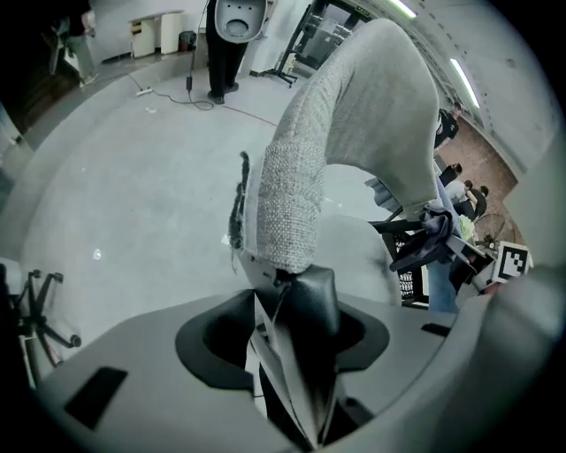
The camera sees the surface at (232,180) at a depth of 0.800 meters.
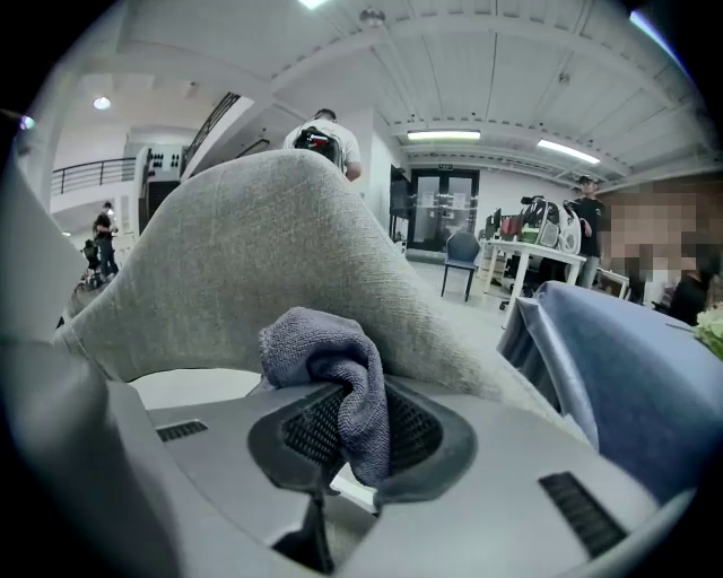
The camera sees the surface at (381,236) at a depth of 0.130 meters.
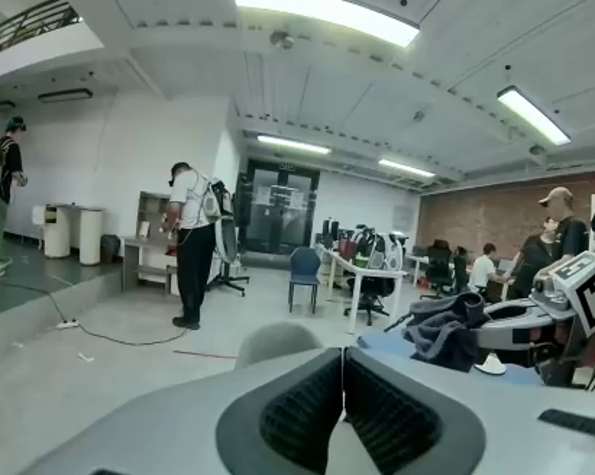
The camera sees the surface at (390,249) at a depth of 2.323 meters.
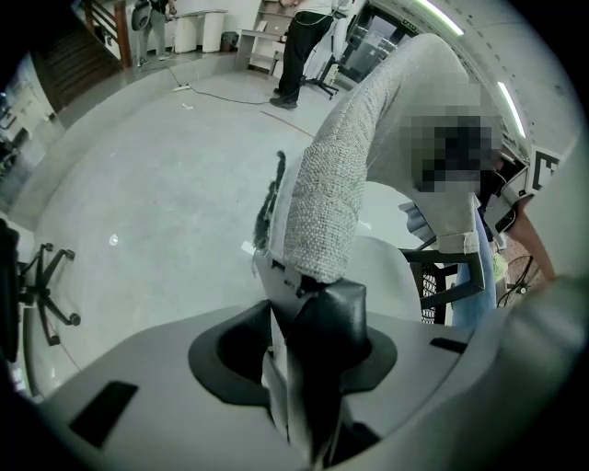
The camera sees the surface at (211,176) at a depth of 0.749 meters.
